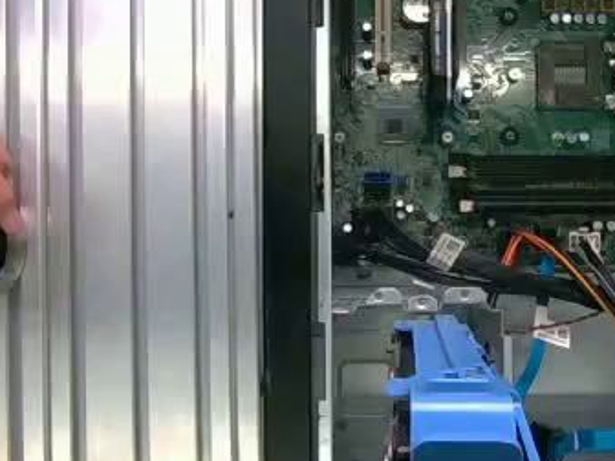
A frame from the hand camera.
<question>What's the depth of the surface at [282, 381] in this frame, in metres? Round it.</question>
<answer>Somewhere near 0.29 metres.</answer>
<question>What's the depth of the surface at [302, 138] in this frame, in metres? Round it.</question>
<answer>Somewhere near 0.30 metres.</answer>
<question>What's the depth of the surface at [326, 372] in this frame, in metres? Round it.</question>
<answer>Somewhere near 0.30 metres.</answer>
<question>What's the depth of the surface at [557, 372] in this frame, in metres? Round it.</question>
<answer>Somewhere near 0.45 metres.</answer>
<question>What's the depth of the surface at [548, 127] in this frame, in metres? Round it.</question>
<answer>Somewhere near 0.44 metres.</answer>
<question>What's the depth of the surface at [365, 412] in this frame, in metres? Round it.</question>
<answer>Somewhere near 0.46 metres.</answer>
